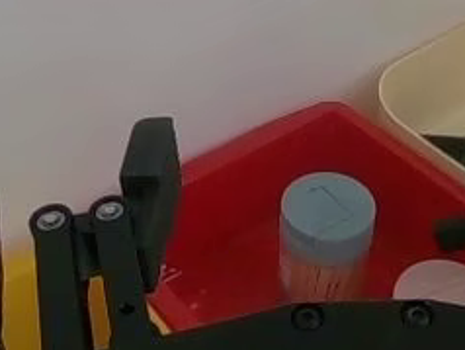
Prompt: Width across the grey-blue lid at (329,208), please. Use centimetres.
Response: Approximately 4.8 centimetres.

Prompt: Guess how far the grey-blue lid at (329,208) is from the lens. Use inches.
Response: It's 16.3 inches away.

